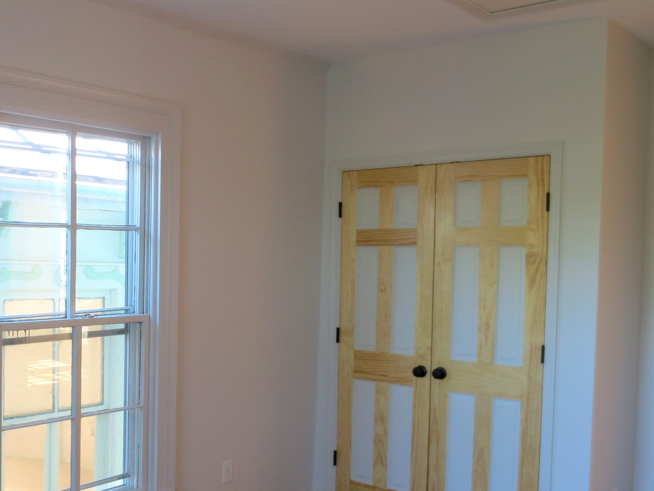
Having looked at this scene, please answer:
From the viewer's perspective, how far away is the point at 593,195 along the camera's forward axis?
3702 millimetres

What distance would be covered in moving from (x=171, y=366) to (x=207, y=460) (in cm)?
62

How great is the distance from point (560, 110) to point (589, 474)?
1.74 m

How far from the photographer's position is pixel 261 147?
4.19m

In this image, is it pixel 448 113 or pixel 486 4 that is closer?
pixel 486 4

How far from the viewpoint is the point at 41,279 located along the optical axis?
3120 millimetres

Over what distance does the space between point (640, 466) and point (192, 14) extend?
3.30 metres

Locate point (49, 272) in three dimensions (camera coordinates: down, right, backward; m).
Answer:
(0.11, -1.20, -3.15)

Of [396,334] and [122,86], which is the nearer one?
[122,86]

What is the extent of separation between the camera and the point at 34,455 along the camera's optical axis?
3085 mm

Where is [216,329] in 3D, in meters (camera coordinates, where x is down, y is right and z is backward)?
(0.44, -0.58, -3.91)

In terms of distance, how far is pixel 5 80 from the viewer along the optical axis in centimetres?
294

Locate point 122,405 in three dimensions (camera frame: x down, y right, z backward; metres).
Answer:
(0.76, -0.98, -3.48)

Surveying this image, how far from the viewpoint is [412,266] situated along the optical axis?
422 centimetres

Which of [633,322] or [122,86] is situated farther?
[633,322]

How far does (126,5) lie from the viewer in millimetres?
3410

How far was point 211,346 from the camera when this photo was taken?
3.88 meters

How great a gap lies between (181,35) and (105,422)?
1908 millimetres

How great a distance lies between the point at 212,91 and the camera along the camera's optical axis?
154 inches

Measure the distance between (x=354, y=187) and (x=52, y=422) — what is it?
219 cm

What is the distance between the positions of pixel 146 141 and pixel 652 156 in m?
2.65
